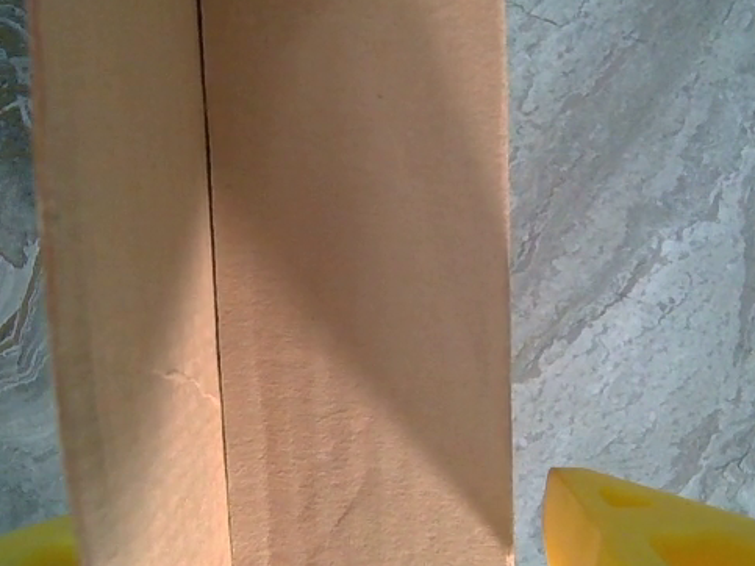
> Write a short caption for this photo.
Brown cardboard above a marbled surface
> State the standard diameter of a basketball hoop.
18 inches (about 46 cm)
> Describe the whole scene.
A piece of brown cardboard, possibly part of a box, runs from the top to the bottom of the view, with a thin dark line along its length and shadows across it. Behind it is a grey, veined surface that looks like stone. Yellow gripper fingers show at the bottom corners.
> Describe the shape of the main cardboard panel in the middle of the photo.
It is a long, upright rectangle with straight sides.
